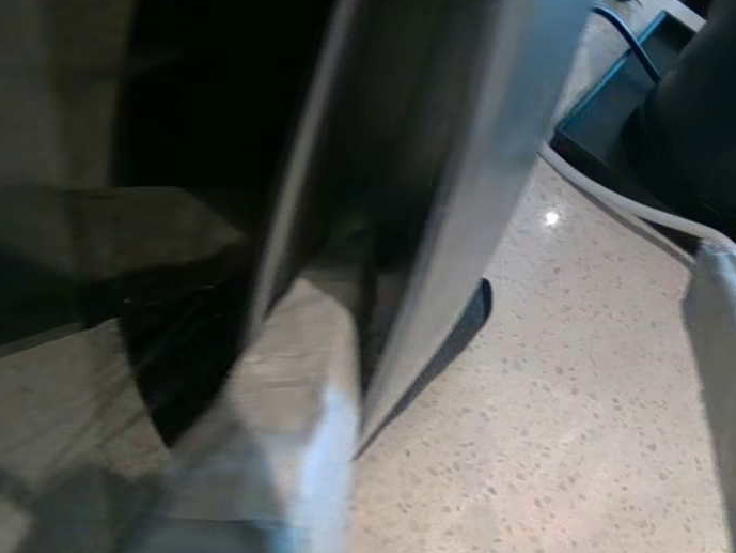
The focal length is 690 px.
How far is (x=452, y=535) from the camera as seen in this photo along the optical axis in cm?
27.2

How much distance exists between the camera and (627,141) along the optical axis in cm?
44.3

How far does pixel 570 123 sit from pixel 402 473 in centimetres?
26.5

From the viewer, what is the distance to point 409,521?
0.893ft

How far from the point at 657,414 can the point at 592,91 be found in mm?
236

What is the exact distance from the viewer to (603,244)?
15.95 inches

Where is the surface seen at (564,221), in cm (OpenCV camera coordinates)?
(11.9, -3.3, 40.9)

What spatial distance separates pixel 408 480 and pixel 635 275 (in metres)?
0.201

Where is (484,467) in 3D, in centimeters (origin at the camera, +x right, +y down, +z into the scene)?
(5.0, 8.3, 29.5)

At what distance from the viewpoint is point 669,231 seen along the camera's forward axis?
0.418 meters

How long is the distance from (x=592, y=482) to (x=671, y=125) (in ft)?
0.790

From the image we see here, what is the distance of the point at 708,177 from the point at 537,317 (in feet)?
0.509

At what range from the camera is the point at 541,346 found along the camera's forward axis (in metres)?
0.346

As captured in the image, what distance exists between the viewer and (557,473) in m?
0.300

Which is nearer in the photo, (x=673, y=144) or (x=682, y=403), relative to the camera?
(x=682, y=403)

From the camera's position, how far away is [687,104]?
1.333 ft

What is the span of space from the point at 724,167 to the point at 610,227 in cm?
7.7

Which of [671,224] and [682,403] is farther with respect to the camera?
[671,224]

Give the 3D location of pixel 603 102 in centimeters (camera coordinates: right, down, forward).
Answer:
(16.2, -12.1, 46.5)

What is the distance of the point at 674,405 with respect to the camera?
34.1cm
